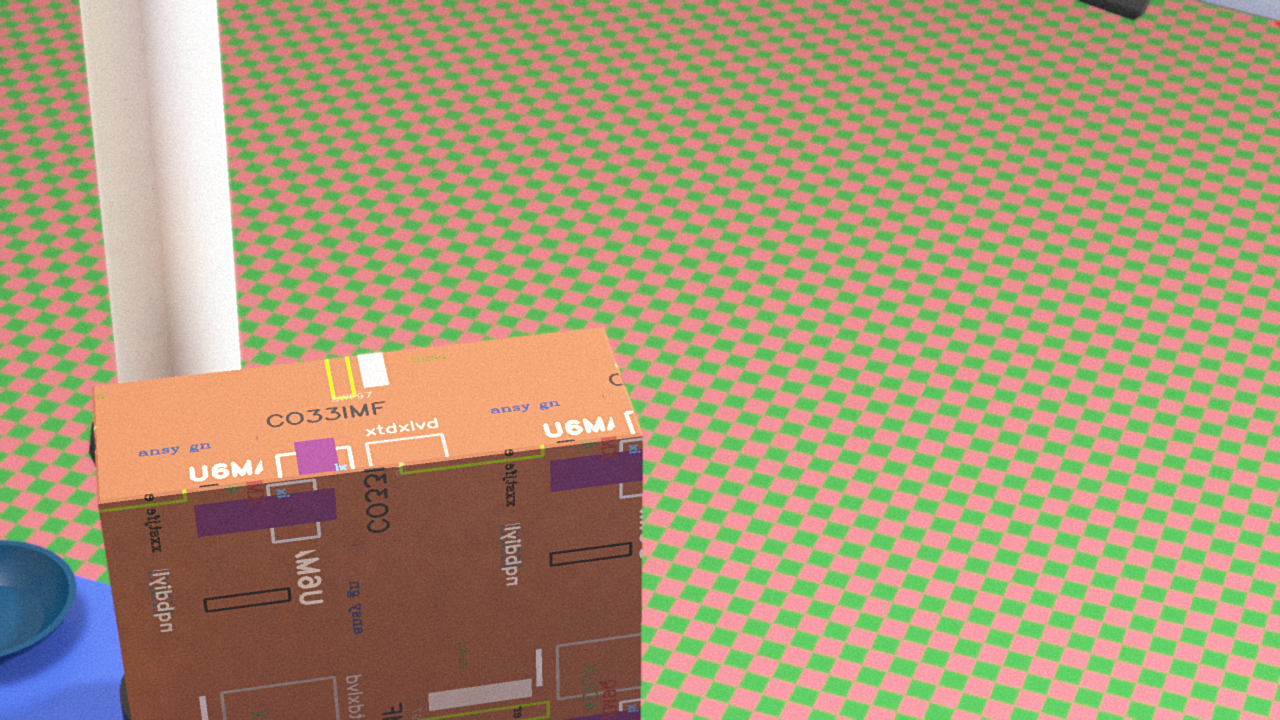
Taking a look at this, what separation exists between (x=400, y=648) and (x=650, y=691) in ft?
3.931

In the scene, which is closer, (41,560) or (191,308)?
(191,308)

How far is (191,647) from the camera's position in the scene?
0.751 metres

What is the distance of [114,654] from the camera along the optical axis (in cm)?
97.5

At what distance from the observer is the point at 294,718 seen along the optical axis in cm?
77.7

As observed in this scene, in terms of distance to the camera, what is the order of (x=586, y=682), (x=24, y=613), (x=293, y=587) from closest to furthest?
(x=293, y=587), (x=586, y=682), (x=24, y=613)

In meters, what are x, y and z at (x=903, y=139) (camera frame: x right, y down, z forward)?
(0.301, -0.252, 2.713)

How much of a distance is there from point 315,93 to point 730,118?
490 millimetres

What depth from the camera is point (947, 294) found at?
8.026 ft

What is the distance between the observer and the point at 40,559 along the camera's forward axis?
1.003 meters

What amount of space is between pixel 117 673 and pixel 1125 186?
6.075 feet

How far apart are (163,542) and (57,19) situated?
2.349m

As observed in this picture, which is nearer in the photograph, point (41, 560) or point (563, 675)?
point (563, 675)

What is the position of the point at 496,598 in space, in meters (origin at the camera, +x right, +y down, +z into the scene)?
(-0.046, 0.077, 0.766)

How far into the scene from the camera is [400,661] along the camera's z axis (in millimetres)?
773

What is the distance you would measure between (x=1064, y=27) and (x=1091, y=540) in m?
1.018

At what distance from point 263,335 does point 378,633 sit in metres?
1.644

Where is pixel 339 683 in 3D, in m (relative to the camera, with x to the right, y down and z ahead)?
(-0.098, 0.105, 0.772)

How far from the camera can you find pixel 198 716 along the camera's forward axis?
767 mm

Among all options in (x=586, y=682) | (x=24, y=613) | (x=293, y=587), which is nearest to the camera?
(x=293, y=587)

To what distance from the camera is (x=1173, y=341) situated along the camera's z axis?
2.378 metres

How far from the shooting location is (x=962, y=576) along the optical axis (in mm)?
2075
